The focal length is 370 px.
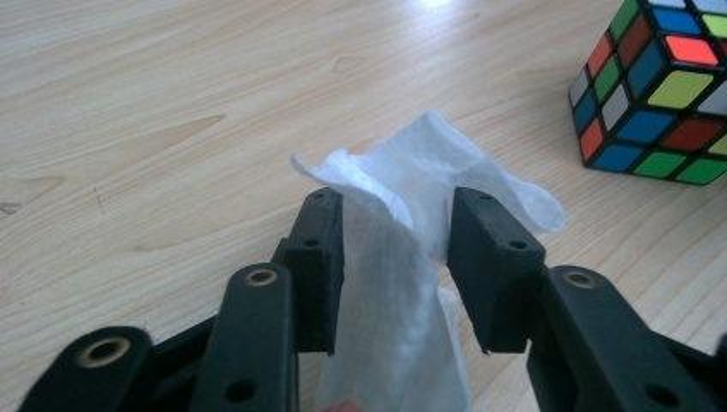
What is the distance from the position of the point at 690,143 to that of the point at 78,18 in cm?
32.5

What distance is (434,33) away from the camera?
0.749 ft

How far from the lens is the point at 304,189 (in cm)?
16.0

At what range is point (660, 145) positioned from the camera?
6.03 inches

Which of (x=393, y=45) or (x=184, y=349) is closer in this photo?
(x=184, y=349)

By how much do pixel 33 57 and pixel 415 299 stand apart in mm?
242

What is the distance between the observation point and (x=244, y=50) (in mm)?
211

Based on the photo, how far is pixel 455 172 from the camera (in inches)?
3.73

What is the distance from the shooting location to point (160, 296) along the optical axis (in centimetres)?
13.2

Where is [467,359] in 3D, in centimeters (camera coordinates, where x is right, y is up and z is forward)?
(3.5, -5.1, 12.4)

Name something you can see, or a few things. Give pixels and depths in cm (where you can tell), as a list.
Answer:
- wooden table [155,95]: 18.8 cm
- crumpled white wipe [403,284]

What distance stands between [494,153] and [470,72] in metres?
0.060

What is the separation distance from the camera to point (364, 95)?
0.194 m

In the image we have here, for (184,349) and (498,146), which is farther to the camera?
(498,146)

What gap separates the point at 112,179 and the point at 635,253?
0.721 feet

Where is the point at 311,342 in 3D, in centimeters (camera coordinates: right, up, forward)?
(-1.1, -2.8, 7.8)

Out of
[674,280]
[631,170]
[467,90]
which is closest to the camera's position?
[674,280]

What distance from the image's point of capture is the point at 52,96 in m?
0.184
